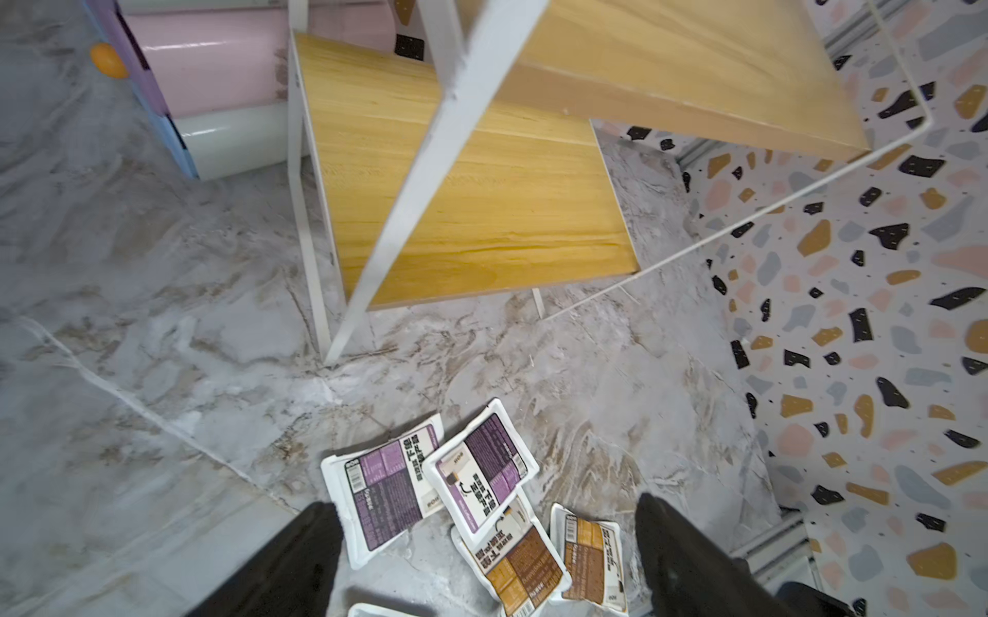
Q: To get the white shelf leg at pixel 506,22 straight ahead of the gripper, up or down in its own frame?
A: Up
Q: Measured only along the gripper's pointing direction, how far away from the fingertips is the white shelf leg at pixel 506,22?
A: 1.0 in
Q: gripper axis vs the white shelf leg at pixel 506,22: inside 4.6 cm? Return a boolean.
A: False
